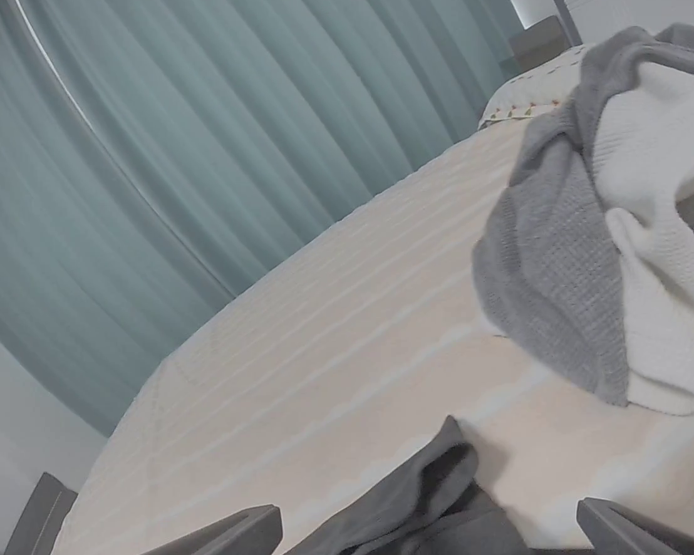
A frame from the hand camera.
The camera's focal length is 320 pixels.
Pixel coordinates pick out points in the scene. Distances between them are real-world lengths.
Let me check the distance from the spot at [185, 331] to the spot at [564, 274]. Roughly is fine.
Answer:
The distance is about 174cm.
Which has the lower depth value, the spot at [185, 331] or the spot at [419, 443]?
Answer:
The closer one is the spot at [419, 443].
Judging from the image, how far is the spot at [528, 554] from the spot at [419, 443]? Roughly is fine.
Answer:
About 10cm, straight-line.
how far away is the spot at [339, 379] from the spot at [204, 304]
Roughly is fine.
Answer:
The distance is about 140cm.
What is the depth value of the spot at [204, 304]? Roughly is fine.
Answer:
Its depth is about 153cm.
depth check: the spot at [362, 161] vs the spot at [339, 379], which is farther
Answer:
The spot at [362, 161] is further away.
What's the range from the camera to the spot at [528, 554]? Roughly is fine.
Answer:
8cm from the camera.
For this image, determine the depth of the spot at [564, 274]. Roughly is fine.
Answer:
Estimated at 12cm.
